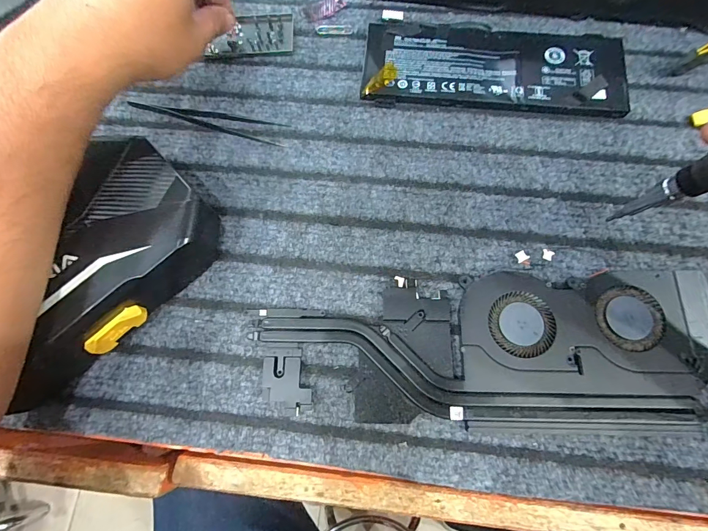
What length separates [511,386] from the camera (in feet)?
0.723

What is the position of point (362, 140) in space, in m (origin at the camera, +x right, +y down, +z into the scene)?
(0.007, -0.100, 0.286)

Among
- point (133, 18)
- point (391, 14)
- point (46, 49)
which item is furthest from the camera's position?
point (391, 14)

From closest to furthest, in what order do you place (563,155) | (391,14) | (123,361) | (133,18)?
(133,18)
(123,361)
(563,155)
(391,14)

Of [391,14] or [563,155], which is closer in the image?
[563,155]

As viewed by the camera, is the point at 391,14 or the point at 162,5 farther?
the point at 391,14

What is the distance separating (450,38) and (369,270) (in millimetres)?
212

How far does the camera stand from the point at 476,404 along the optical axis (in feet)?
0.716

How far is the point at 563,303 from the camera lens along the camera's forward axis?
0.773ft

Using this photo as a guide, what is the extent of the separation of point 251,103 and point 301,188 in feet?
0.303

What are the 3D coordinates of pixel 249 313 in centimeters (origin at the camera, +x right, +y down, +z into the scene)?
(-7.1, 3.3, 24.5)

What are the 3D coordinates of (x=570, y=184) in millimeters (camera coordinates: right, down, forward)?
(163, -61, 269)

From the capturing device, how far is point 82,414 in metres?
0.233

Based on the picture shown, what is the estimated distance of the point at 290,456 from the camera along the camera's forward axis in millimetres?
223

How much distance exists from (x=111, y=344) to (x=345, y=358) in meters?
0.147

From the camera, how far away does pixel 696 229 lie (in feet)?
0.838

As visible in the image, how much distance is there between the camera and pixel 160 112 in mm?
300

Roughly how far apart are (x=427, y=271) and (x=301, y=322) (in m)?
0.094

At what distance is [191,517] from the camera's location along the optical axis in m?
0.403

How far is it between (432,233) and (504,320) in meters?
0.077

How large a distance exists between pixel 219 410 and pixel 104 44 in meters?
0.222

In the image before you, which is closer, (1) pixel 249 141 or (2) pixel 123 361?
(2) pixel 123 361

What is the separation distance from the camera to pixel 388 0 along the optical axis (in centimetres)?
32.8
